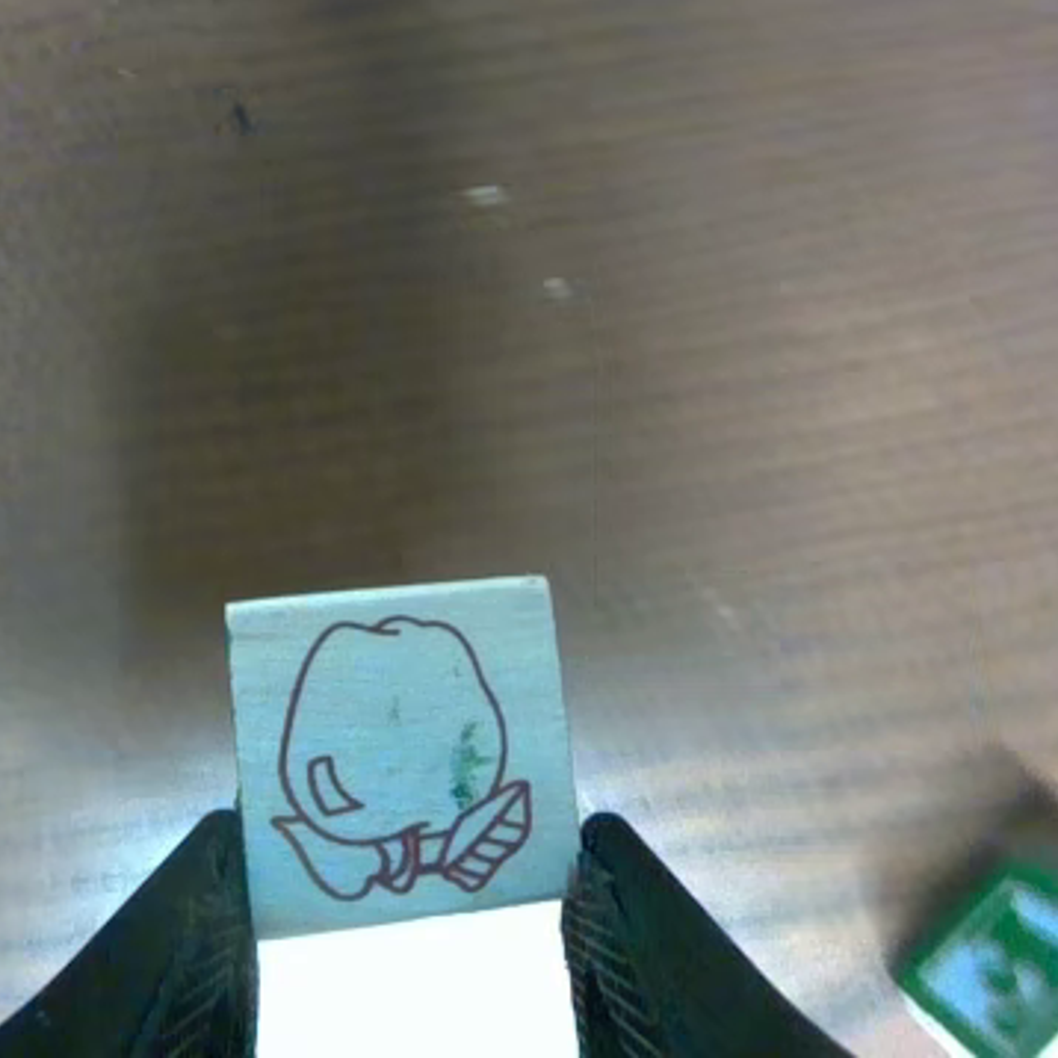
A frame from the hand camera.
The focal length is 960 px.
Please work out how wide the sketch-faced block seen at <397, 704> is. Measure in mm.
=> Looks like 29 millimeters.
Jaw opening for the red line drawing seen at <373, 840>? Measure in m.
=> I'd estimate 0.020 meters.
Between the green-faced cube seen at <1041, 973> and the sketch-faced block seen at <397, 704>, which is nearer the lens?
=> The sketch-faced block is nearer the lens.
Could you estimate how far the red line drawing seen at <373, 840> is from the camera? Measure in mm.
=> Maybe 82 millimeters.
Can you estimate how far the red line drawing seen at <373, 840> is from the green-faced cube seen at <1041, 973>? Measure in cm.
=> It's about 11.3 centimeters.
